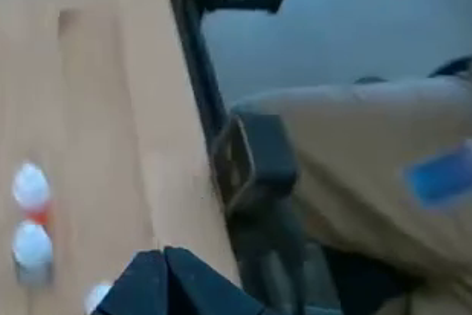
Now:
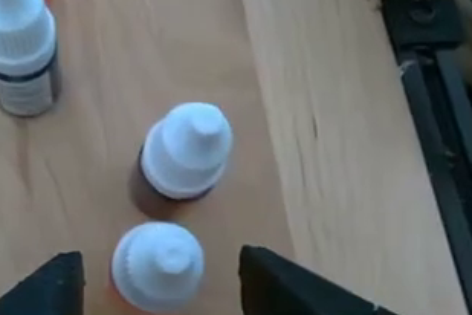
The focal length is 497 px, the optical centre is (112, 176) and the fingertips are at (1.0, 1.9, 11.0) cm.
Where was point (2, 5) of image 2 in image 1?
[28, 240]
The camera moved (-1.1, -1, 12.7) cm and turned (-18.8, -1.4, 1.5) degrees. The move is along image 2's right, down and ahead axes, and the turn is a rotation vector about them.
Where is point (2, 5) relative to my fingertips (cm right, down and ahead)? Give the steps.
In image 1: (28, 240)
Lens distortion: small
Without the rotation = (28, 240) rotated by (18.8, 1.4, -1.5) degrees = (39, 77)
Shift in y = 77 - 5 = 72 px
Pixels from centre = 77 - 176 = -99 px
Depth = (focal length * move down - pixels from centre * move ahead) / shift = (497 * (-1) - (-99) * 12.7) / 72 = (-497 - (-1257.3)) / 72 = 760.3 / 72 = 10.6 cm
Right of the camera = (x - centre x) * depth / focal length = (2 - 112) * 10.6 / 497 = -2.3 cm
Down from the camera = (y - centre y) * depth / focal length = (5 - 176) * 10.6 / 497 = -3.6 cm
Offset = (right, down, depth) - fingertips = (-2.3, -3.6, 10.6) - (1.0, 1.9, 11.0) = (-3.3, -5.5, -0.4) cm
Is that point where the fingertips would close? no
